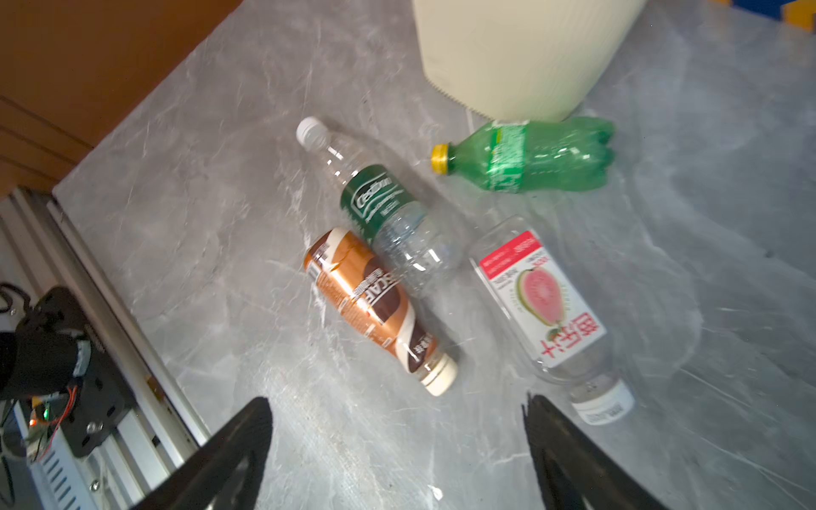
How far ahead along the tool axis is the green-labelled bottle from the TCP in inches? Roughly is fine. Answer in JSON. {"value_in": 8}
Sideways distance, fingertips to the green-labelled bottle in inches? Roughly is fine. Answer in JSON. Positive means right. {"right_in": 4}
